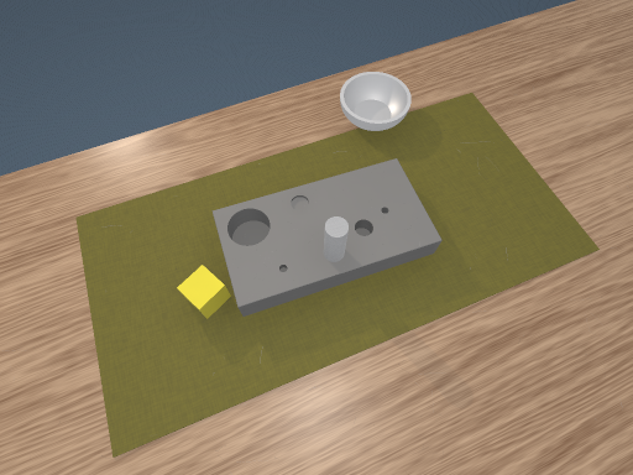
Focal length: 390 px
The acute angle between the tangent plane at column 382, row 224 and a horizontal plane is 0°.
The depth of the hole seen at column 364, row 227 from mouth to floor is 1.7 centimetres.
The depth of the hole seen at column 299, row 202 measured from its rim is 0.3 centimetres.
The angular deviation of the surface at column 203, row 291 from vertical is 90°.
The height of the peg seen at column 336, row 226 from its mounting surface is 5.0 centimetres.
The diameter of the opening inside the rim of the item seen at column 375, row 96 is 7.5 centimetres.
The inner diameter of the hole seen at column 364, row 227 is 1.8 centimetres.
